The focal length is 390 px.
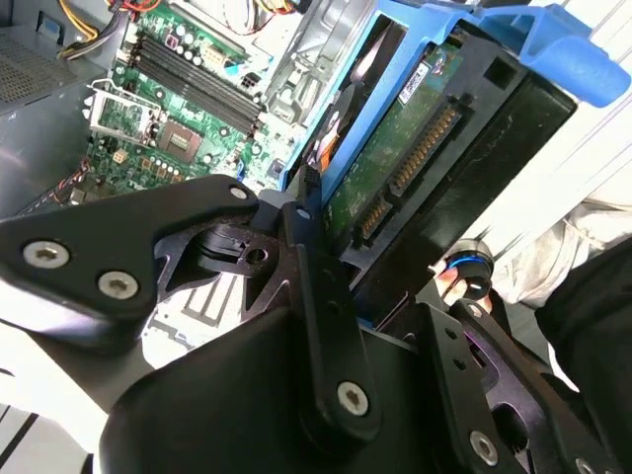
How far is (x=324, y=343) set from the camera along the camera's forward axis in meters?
0.073

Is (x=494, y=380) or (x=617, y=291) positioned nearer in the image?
(x=494, y=380)

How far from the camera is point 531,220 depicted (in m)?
0.468

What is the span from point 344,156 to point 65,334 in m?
0.107

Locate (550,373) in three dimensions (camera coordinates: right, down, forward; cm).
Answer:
(47.4, 27.9, 77.7)

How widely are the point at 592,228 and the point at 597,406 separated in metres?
0.305

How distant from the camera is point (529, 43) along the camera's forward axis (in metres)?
0.082

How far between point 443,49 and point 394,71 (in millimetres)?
25

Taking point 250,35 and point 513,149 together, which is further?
point 250,35

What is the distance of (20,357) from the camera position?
0.215ft

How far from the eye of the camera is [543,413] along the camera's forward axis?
9.1cm

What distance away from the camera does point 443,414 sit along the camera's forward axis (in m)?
0.075

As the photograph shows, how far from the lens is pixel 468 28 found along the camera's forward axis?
103 mm

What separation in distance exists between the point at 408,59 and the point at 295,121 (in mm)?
296

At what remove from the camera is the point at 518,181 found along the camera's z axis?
44.2 cm

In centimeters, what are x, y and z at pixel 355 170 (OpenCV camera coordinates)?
(1.4, -2.2, 13.6)

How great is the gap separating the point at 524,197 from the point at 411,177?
0.412 metres

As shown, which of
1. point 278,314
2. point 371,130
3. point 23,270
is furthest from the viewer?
point 371,130

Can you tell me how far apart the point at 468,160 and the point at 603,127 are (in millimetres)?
413

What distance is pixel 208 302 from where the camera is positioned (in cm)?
46.1

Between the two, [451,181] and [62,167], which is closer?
[451,181]

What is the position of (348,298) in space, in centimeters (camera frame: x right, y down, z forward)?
(0.8, 1.5, 8.9)

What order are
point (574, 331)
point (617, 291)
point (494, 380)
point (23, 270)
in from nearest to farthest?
point (23, 270) < point (494, 380) < point (617, 291) < point (574, 331)
